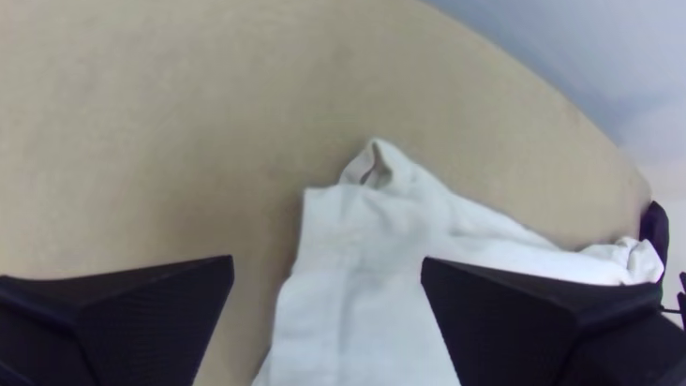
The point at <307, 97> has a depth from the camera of 16.3 cm.
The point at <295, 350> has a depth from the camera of 15.5 cm.
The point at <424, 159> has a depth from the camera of 19.4 cm.
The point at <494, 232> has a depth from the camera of 20.7 cm.
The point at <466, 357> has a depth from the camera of 7.8 cm.
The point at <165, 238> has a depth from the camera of 13.1 cm.
